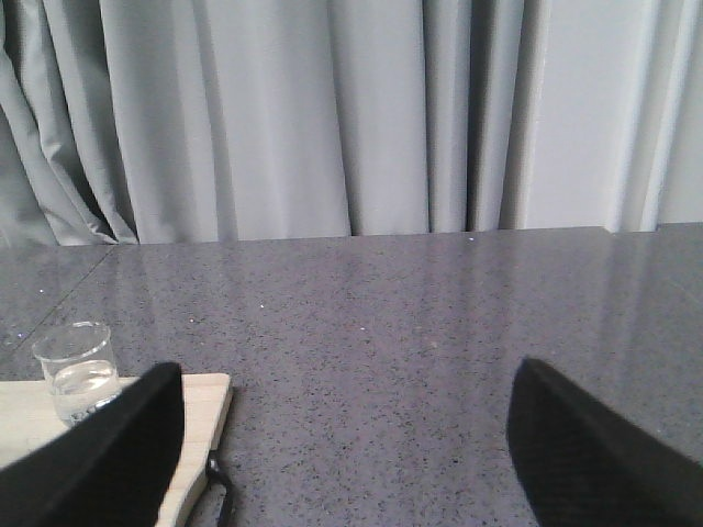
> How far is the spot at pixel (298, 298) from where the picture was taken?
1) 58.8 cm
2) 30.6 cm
1
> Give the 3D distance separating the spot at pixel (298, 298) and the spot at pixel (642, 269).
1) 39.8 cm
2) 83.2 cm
1
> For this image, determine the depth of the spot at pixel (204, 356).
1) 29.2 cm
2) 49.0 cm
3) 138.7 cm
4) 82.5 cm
2
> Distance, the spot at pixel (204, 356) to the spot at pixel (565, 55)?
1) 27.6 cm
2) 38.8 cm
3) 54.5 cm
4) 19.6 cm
3
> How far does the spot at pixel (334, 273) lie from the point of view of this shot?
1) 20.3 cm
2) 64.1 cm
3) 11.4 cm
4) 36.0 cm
2
